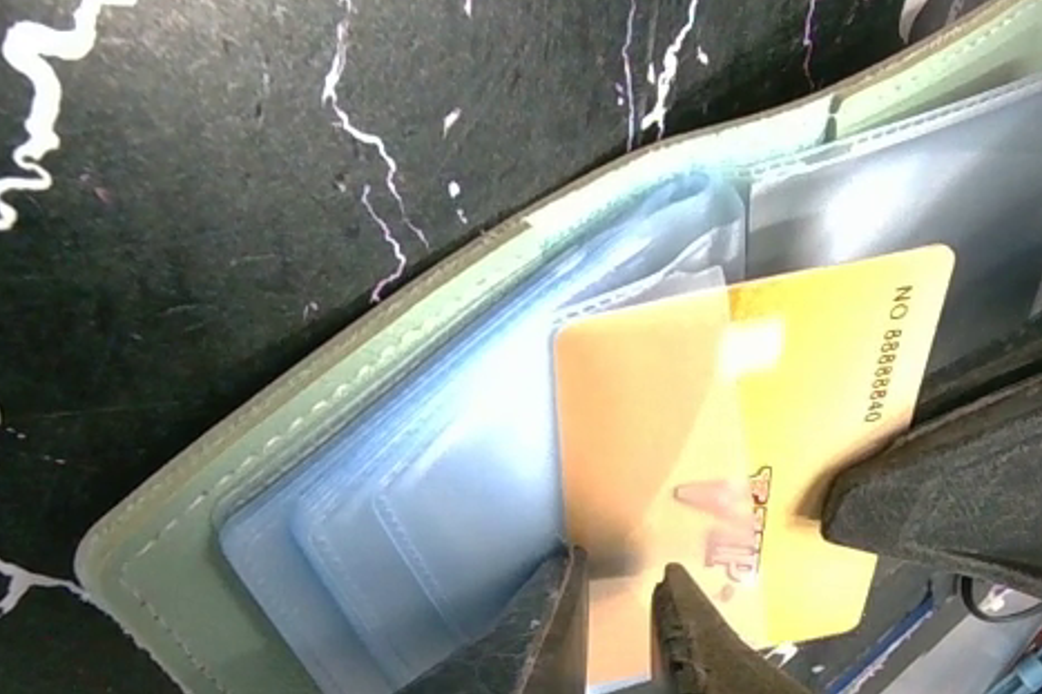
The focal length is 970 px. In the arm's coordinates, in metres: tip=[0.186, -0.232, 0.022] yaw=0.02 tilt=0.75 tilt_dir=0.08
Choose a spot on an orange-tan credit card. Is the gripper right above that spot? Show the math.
Orange-tan credit card: at (737, 389)
Where the gripper would land: (610, 568)
Error right in the picture ~ 0.020 m
Error up in the picture ~ 0.029 m
Picture right, in the arm's axes = (cos(yaw), sin(yaw)) = (cos(0.02), sin(0.02)) = (1.000, 0.020)
Picture up, in the arm's axes = (-sin(yaw), cos(yaw)) = (-0.020, 1.000)
Move = error right * picture right + error up * picture up = 0.020 * (1.000, 0.020) + 0.029 * (-0.020, 1.000) = (0.019, 0.029) m
New position = tip + move = (0.186, -0.232) + (0.019, 0.029) = (0.205, -0.203) m
Distance to move = sqrt(0.019**2 + 0.029**2) = 0.035 m
Lined up (within 0.02 m)? 0.035 >= 0.02, so no
